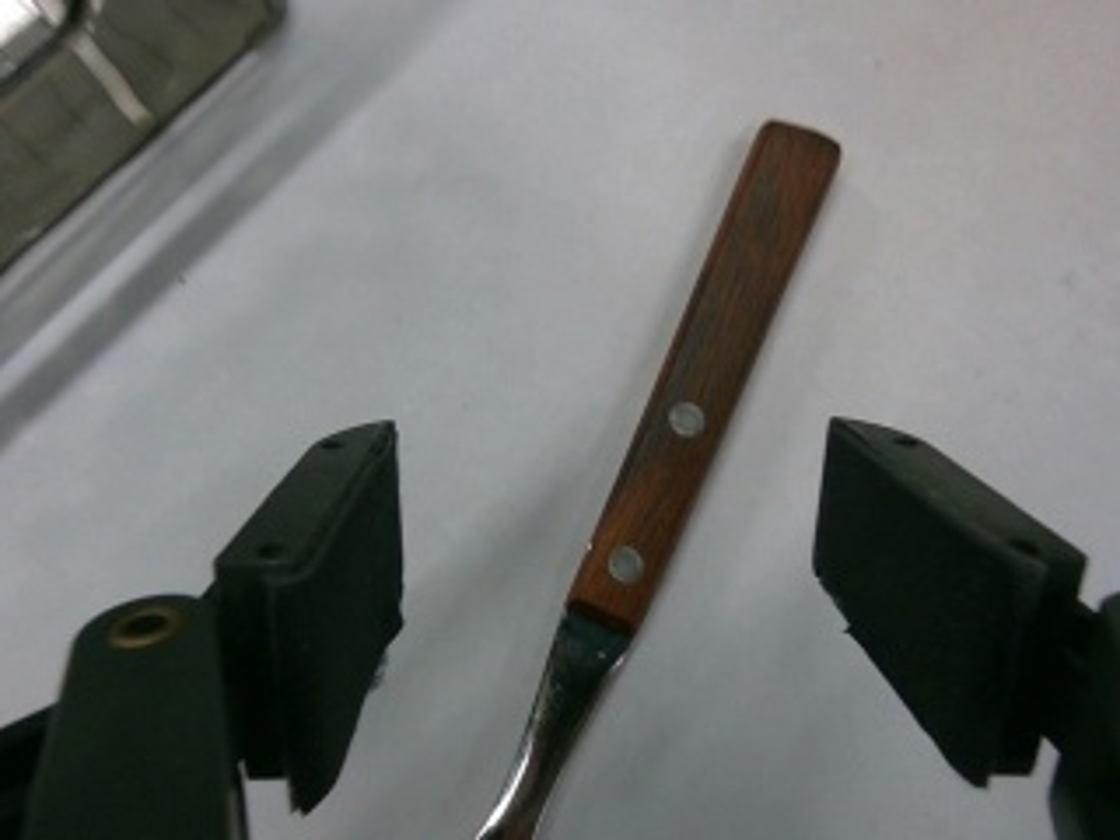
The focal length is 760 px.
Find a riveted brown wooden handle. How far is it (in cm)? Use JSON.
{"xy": [792, 155], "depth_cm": 13.9}
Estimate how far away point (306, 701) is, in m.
0.067
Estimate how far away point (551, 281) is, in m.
0.145
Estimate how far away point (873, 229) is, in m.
0.146
